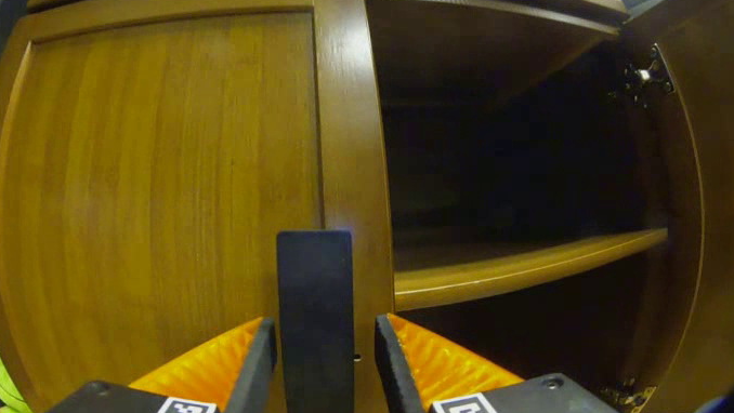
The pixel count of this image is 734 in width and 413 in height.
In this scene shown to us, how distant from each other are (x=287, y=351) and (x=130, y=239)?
0.110 m

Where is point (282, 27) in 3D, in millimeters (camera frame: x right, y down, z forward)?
(-50, -123, 179)

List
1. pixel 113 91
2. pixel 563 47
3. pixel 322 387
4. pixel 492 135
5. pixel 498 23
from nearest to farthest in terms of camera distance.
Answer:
1. pixel 322 387
2. pixel 113 91
3. pixel 498 23
4. pixel 563 47
5. pixel 492 135

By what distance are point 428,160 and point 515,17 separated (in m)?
0.365

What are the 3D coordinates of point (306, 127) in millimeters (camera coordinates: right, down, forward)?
(-32, -49, 181)

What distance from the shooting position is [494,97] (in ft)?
1.638

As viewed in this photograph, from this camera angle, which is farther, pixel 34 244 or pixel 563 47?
pixel 563 47

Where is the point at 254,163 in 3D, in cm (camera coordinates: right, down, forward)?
(-5.9, -2.5, 17.4)

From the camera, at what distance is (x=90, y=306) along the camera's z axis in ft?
0.489

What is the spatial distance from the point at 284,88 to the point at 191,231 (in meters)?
0.104

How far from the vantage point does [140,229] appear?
0.523 feet

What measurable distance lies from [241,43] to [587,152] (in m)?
0.383

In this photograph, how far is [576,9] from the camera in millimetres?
230

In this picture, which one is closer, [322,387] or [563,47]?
[322,387]

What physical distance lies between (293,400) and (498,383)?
0.088 metres

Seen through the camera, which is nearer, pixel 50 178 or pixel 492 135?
pixel 50 178

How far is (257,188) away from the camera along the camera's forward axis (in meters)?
0.174

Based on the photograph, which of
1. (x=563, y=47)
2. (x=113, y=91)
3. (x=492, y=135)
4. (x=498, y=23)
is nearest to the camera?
(x=113, y=91)

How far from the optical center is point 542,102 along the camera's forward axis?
1.367 feet

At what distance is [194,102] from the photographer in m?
0.168

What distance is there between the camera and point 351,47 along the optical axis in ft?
0.606

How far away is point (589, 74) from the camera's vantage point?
12.19 inches

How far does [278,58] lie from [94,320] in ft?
0.699
